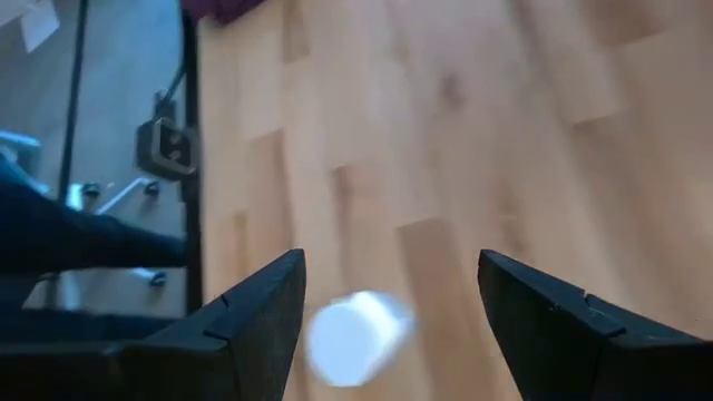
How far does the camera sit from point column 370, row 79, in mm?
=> 334 mm
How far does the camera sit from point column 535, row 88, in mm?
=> 282 mm
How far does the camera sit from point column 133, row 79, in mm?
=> 1946 mm
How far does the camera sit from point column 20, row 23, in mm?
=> 2580 mm
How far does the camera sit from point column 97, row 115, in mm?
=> 1963 mm
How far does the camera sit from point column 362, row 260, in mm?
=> 289 mm
